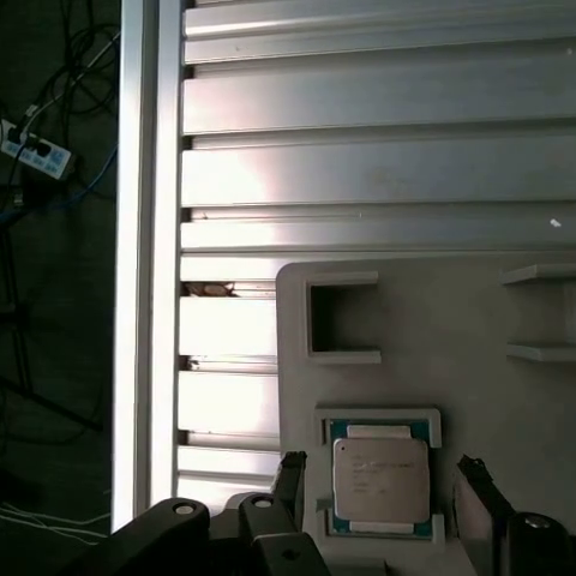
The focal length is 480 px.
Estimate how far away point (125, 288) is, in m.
0.25
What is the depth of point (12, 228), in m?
1.16
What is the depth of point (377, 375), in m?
0.22
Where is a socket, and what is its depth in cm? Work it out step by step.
Pixel: (53, 161)
Edges: (25, 164), (38, 138)
Size in the image = √((38 - 25)² + (164 - 138)²) = 29 px
Physical size ≈ 6.9 cm
Distance = focal length × physical size / size in the image = 480 × 6.9 / 29 = 114.2 cm
